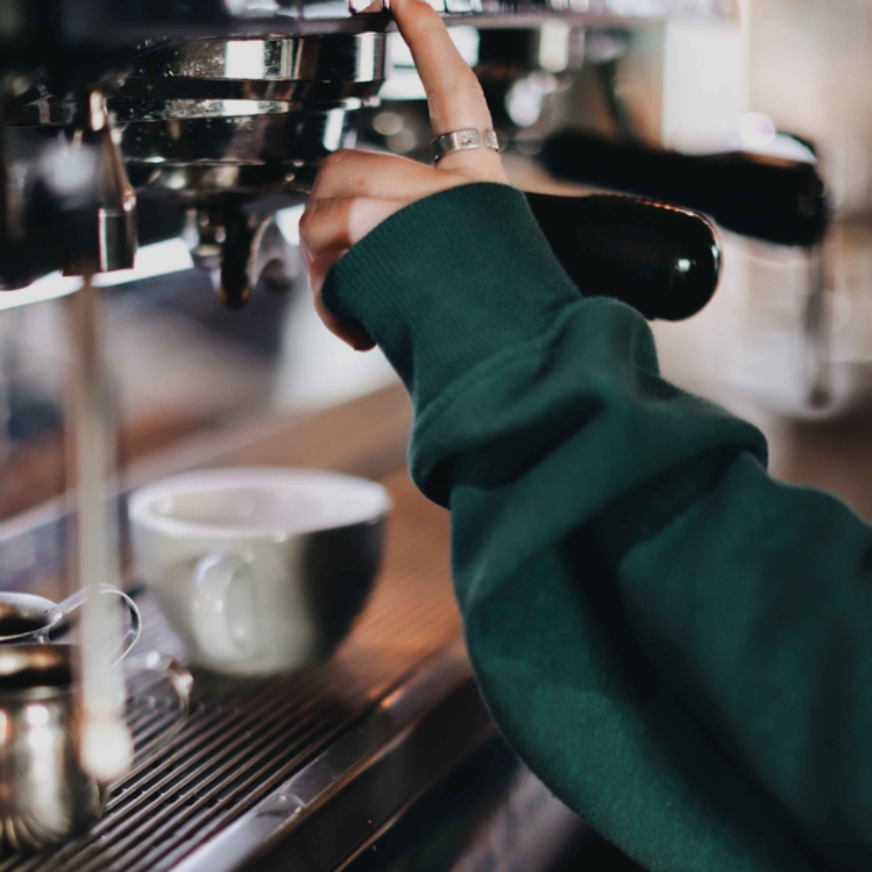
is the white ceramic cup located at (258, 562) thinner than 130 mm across Yes
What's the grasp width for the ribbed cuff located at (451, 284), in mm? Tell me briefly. Probably around 72 mm.
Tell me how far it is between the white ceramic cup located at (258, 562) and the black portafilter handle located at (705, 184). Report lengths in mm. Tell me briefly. 288 mm or so.
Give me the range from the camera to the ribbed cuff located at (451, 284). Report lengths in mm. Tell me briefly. Around 554 mm.
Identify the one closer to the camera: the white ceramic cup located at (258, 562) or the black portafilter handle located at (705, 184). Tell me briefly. Going with the white ceramic cup.
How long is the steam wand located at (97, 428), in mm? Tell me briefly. I make the steam wand located at (97, 428) about 201 mm.
